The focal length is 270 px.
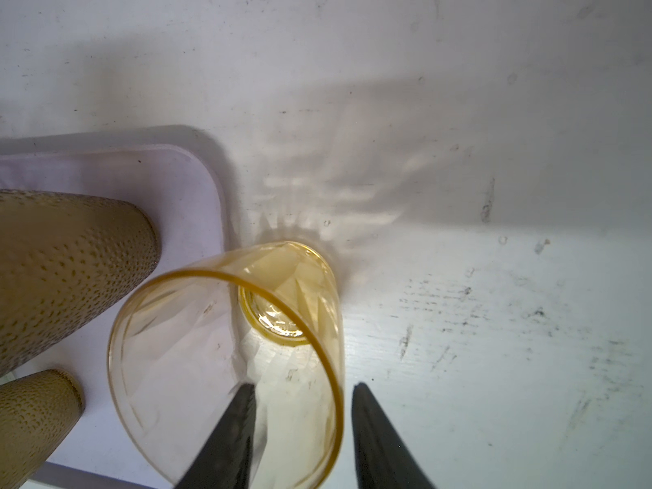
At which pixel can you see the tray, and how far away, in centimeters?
(168, 190), 16.6 centimeters

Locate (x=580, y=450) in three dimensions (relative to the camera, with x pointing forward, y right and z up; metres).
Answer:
(0.168, 0.141, -0.108)

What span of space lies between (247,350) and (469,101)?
0.18m

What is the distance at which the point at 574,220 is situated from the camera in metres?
0.14

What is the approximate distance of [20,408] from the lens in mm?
176

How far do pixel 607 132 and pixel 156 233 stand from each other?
0.24 meters

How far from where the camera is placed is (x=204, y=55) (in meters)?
0.15

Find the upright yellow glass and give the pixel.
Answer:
[210, 360]

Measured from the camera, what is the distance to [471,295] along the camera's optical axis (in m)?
0.16

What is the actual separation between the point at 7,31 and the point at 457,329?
0.33 metres

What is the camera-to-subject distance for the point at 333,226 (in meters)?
0.16

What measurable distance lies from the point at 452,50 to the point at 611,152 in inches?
3.30

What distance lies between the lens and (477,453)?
0.18m

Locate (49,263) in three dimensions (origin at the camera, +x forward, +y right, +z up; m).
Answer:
(0.102, -0.112, -0.007)

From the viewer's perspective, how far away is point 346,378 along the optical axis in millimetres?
180

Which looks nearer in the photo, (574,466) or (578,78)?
(578,78)

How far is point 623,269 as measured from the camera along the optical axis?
5.71 inches

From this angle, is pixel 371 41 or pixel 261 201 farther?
pixel 261 201
